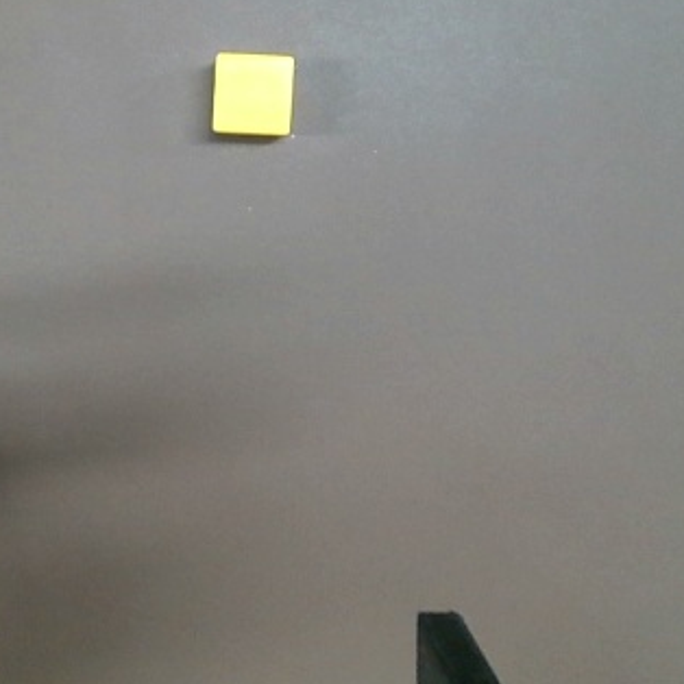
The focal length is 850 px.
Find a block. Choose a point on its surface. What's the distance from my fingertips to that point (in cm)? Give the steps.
Where the fingertips would meet: pixel (169, 628), depth ~ 16.4 cm
Block: pixel (251, 79), depth ~ 54.2 cm
Ahead = object depth - fingertip depth = 54.2 - 16.4 = 37.8 cm
Right of the fingertips ~ 2.8 cm
Down from the fingertips ~ -21.5 cm
Distance = sqrt(ahead**2 + right**2 + down**2) = sqrt(37.8**2 + 2.8**2 + (-21.5)**2) = 43.6 cm
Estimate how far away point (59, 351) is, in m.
0.63
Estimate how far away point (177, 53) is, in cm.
58.3
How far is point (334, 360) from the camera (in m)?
0.63
